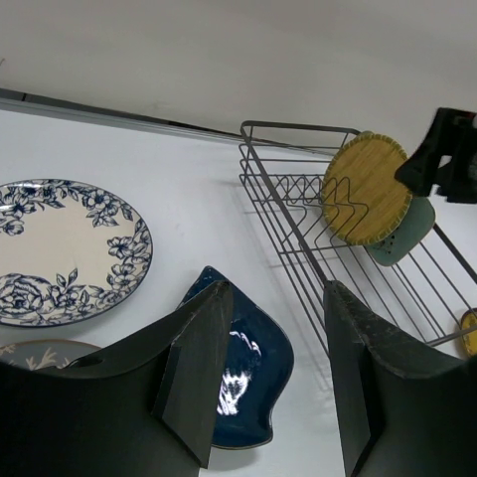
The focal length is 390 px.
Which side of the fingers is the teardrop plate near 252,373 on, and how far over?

3.5 centimetres to the left.

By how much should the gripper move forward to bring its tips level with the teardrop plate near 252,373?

7.5 centimetres forward.

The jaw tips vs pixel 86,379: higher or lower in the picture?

Higher.

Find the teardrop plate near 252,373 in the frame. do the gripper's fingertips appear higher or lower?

Higher.

